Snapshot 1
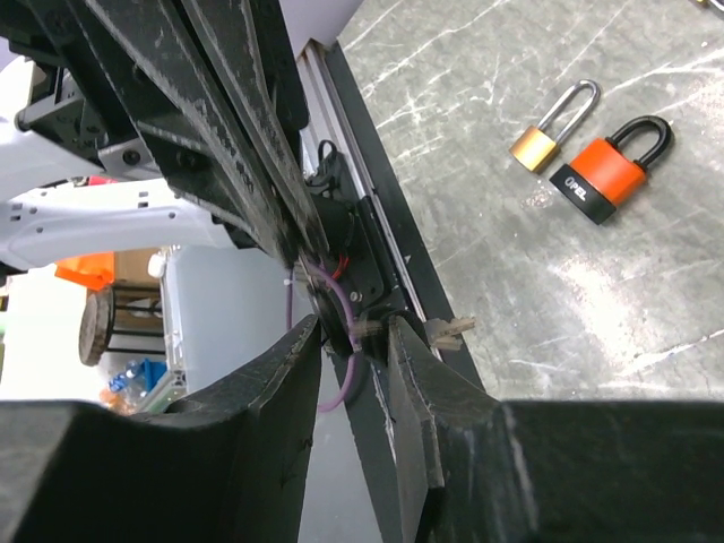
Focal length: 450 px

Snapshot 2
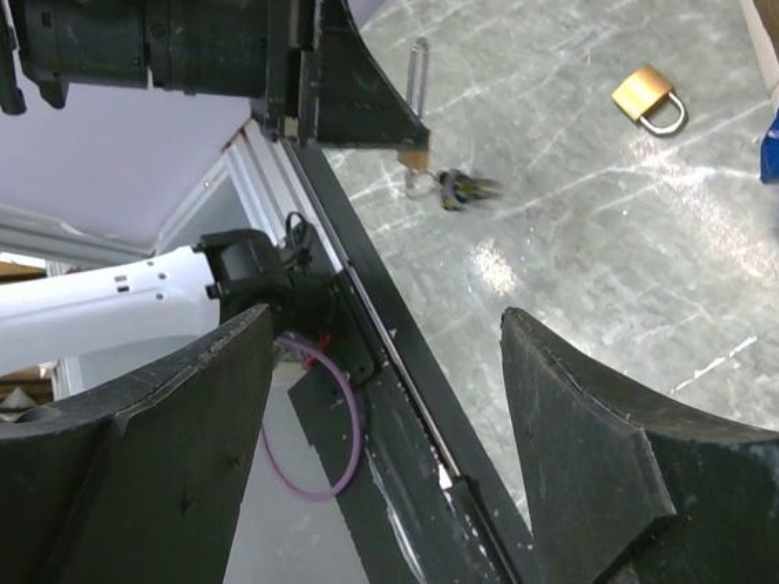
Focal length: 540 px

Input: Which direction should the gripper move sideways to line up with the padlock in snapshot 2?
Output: right
